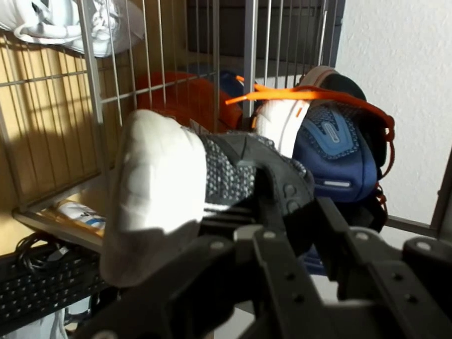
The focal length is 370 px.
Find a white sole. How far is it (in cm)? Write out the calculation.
Location: (156, 204)
Edges: (111, 195), (203, 209)
Apparent size = √((203 - 111)² + (209 - 195)²) = 93 px
Physical size ≈ 4.0 cm
Depth = focal length × physical size / apparent size = 370 × 4.0 / 93 = 15.9 cm
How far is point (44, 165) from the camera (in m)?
0.640
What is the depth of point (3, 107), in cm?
55.1
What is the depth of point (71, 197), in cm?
69.6
